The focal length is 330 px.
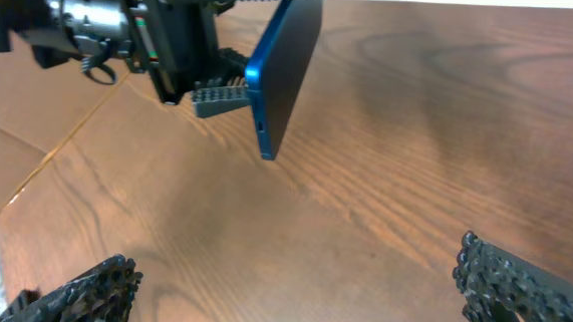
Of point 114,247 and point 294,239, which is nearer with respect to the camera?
point 294,239

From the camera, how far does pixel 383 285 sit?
31.4cm

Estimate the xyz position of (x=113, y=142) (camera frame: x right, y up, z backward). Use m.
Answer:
(-0.374, 0.039, -0.700)

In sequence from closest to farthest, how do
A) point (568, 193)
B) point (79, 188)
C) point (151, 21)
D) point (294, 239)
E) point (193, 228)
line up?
point (151, 21)
point (568, 193)
point (294, 239)
point (193, 228)
point (79, 188)

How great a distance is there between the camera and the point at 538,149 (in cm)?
31.5

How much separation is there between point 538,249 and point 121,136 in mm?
719

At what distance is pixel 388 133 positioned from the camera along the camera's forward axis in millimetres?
400

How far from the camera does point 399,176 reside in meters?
0.365

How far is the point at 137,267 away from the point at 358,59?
450 mm

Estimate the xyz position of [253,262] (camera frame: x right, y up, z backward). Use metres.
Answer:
(-0.040, -0.122, -0.392)

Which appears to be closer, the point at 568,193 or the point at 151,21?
the point at 151,21

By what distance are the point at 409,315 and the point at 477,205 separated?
123 mm

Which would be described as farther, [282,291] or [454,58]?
[454,58]

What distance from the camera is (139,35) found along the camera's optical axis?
0.198 metres

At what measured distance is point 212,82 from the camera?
0.249m

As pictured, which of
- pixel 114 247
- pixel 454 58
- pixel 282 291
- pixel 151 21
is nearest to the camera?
pixel 151 21

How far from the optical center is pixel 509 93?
35.6 cm

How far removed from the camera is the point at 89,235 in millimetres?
567

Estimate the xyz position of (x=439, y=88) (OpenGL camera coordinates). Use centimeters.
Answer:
(18.9, 8.9, -40.1)

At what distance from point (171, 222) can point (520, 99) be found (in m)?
0.477

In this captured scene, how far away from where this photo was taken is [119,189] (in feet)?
1.964

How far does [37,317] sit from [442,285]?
30.8 cm

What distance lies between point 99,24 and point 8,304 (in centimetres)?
61.5
